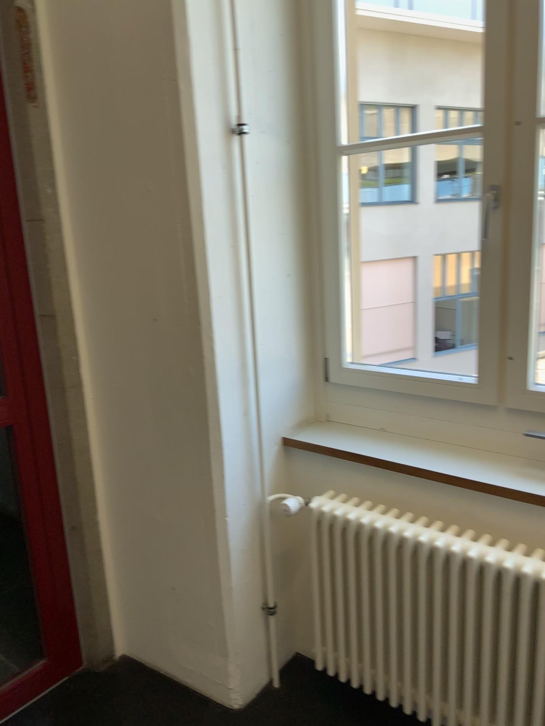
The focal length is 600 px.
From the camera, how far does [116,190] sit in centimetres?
187

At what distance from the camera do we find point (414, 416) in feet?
6.63

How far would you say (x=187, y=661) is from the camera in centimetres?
214

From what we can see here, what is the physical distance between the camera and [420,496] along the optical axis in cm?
182

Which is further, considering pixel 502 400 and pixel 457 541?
pixel 502 400

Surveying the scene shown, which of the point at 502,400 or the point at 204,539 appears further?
the point at 204,539

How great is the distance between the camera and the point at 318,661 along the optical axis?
2051 mm

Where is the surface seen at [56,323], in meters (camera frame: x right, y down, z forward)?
(-0.71, -0.11, 2.01)

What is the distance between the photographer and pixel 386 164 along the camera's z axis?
2.37 meters

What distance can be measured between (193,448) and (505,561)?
94cm

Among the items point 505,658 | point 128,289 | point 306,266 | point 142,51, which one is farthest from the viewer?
point 306,266

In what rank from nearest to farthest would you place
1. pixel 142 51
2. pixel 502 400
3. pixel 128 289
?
pixel 142 51 → pixel 502 400 → pixel 128 289

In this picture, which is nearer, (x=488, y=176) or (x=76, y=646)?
(x=488, y=176)

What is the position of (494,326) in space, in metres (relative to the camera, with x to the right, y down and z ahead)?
(0.65, -0.08, 1.75)

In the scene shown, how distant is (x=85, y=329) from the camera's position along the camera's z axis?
2051 millimetres

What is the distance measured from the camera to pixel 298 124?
1.97 meters

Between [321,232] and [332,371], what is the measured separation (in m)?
0.49

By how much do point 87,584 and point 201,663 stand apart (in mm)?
504

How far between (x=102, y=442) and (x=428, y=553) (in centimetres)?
117

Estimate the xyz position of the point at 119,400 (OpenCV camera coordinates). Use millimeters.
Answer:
(-520, 153, 2064)

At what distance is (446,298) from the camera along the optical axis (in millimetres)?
4492

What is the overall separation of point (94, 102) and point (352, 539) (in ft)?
5.08

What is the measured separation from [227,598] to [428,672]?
25.6 inches
